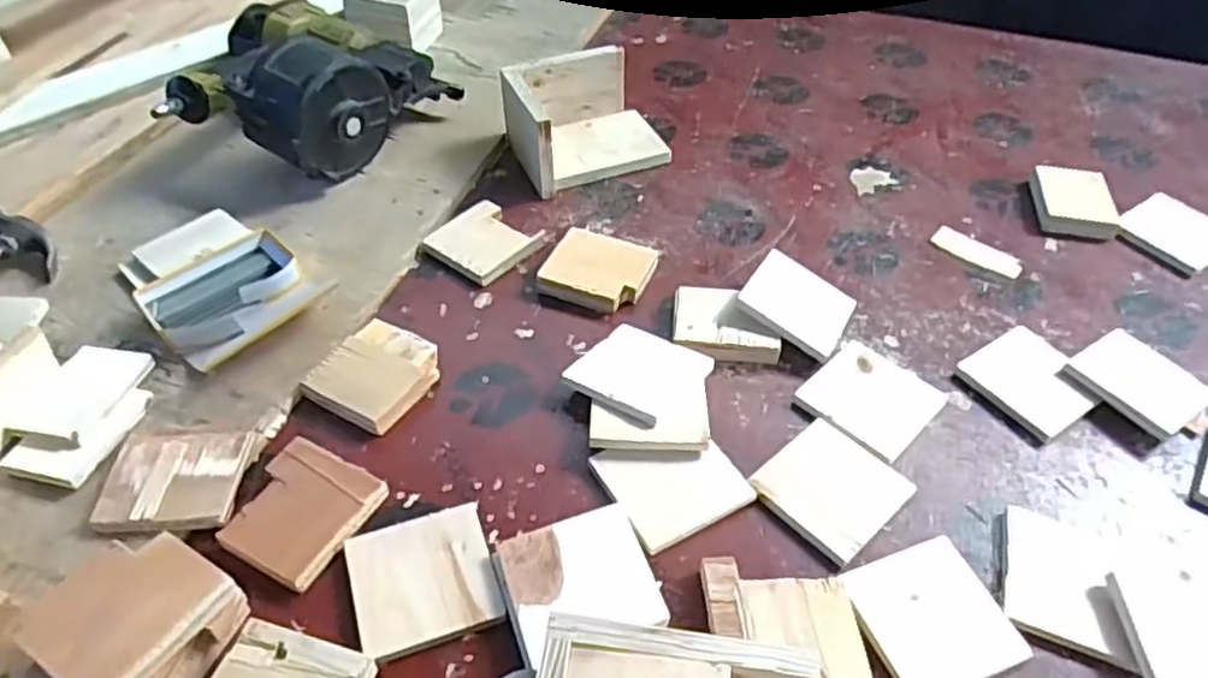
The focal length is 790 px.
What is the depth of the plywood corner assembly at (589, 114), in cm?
86.8
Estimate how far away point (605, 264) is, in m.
0.731
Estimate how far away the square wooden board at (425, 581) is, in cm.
53.1
